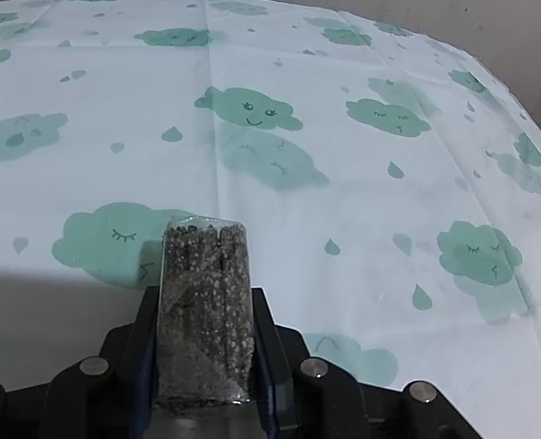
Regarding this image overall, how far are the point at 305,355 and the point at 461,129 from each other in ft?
0.880

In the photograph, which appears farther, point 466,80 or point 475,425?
point 466,80

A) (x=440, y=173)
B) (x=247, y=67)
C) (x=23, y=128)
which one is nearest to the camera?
(x=23, y=128)

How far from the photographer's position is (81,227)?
0.142 m

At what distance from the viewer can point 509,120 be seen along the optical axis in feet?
1.072

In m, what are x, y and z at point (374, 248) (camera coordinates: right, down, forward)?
(0.051, 0.014, 0.172)

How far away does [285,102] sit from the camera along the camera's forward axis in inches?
9.35

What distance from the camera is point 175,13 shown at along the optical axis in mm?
316

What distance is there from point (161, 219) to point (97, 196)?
0.033 meters

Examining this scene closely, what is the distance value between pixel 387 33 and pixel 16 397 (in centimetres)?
48.3

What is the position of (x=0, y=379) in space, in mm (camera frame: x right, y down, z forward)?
(-92, 60, 94)

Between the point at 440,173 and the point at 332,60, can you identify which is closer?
the point at 440,173

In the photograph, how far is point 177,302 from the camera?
9.6cm

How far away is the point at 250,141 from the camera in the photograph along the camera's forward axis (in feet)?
0.663

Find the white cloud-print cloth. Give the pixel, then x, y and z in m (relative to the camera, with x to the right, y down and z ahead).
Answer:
[327, 160], at (0.033, -0.034, 0.207)

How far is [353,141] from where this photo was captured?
224mm

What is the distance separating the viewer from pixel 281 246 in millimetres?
161

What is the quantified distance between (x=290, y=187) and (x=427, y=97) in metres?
0.200

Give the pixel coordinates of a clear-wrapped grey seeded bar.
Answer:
[205,313]
